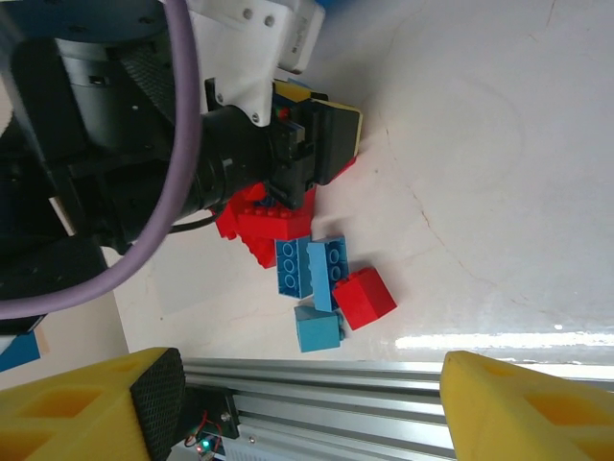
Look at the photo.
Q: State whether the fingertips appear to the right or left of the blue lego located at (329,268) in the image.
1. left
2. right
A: 1.
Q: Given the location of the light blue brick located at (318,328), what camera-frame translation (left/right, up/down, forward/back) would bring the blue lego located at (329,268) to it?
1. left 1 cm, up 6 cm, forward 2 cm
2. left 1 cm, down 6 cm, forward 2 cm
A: 2.
